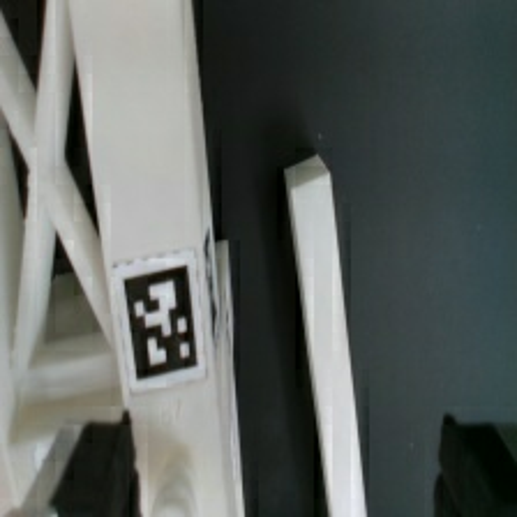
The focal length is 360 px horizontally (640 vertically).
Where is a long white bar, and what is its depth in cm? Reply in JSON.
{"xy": [310, 183], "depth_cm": 17.9}
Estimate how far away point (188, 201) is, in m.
0.107
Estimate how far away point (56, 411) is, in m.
0.120
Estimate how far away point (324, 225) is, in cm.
18.3
